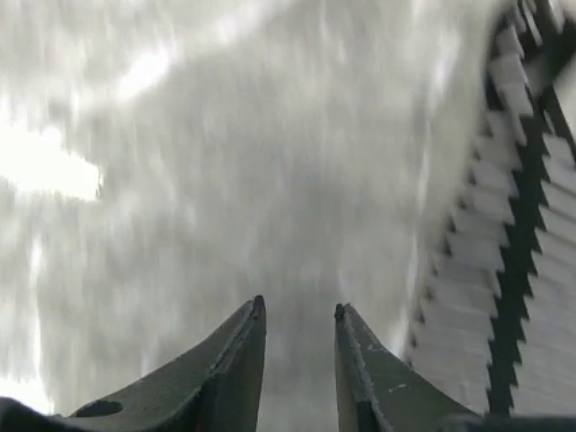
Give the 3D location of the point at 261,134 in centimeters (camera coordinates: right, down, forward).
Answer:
(-0.9, -2.8, 18.3)

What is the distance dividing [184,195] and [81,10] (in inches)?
2.50

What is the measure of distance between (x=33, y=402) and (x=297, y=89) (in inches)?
5.30

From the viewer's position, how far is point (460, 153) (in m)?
0.202

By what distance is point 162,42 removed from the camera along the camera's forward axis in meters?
0.174

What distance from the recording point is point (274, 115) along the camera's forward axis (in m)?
0.184

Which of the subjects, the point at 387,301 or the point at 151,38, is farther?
the point at 387,301

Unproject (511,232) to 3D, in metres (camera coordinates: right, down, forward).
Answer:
(0.091, 0.007, 0.209)

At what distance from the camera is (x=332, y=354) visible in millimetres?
193

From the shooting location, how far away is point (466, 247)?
0.204 metres

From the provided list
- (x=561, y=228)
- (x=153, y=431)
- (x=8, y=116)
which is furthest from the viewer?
(x=561, y=228)

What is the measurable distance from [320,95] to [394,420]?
137 mm

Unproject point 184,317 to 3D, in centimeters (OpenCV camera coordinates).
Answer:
(-3.5, 3.5, 18.0)

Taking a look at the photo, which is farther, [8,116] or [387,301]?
[387,301]

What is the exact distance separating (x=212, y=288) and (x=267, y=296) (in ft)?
0.064

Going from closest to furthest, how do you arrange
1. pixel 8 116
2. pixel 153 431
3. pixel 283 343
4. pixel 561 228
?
1. pixel 153 431
2. pixel 8 116
3. pixel 283 343
4. pixel 561 228

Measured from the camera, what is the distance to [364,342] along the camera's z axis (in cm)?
10.9

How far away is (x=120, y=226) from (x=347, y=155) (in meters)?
0.081

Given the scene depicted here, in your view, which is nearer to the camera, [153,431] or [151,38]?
[153,431]

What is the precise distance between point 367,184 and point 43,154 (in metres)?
0.107

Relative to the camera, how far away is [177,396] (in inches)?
3.17

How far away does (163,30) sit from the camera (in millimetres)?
174

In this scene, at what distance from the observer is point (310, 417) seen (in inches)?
7.56
